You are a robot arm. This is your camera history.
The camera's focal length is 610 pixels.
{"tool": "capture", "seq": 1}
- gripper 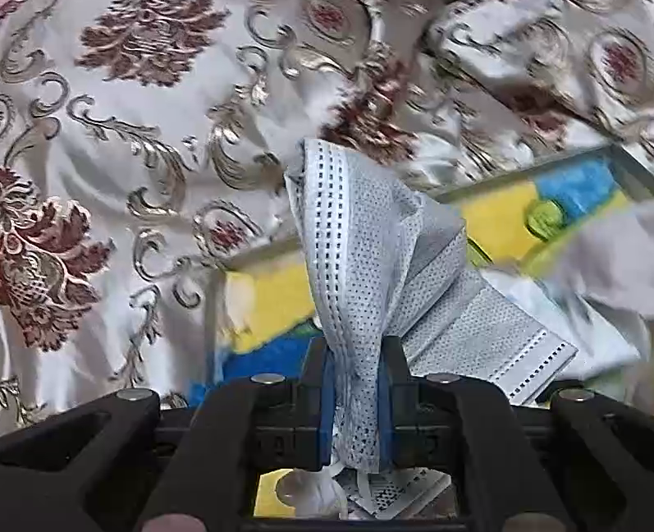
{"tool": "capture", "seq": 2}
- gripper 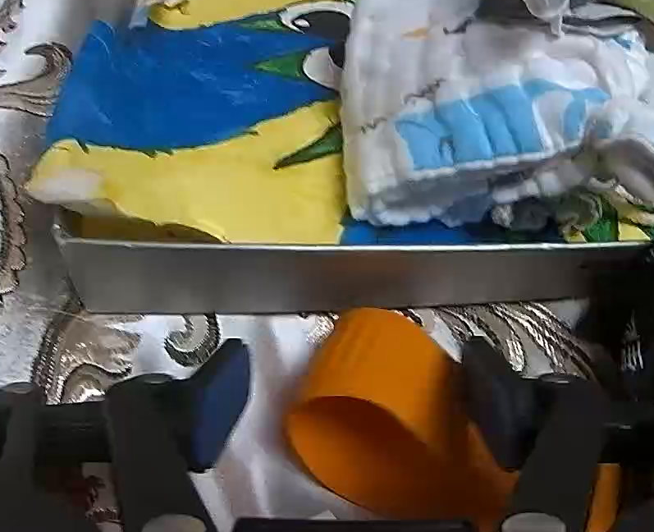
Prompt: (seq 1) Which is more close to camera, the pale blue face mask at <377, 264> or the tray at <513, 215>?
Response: The pale blue face mask.

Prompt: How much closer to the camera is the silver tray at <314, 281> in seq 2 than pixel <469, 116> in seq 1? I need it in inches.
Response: 16.7 in.

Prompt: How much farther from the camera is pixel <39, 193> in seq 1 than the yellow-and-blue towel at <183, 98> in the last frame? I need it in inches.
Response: 11.4 in.

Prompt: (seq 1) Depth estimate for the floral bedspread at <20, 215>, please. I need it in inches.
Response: 21.0 in.

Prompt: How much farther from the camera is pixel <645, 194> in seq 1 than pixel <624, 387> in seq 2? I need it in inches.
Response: 10.2 in.

